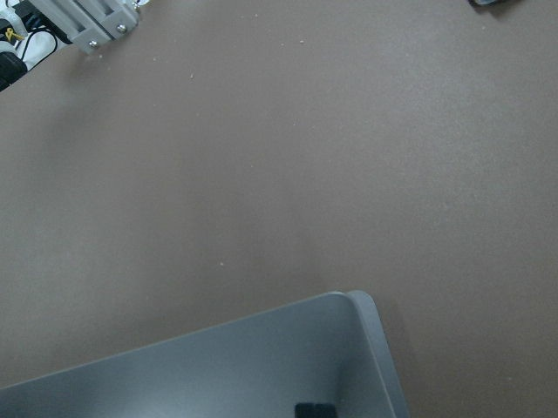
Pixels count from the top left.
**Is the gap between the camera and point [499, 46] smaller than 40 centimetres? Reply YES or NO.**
YES.

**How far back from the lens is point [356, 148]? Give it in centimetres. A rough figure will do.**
27 centimetres.

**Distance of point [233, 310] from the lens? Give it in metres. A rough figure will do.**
0.26 metres.

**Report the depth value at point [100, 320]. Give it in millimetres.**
292 millimetres.

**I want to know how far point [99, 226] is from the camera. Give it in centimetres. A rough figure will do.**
32 centimetres.

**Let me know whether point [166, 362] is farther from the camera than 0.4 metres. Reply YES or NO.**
NO.

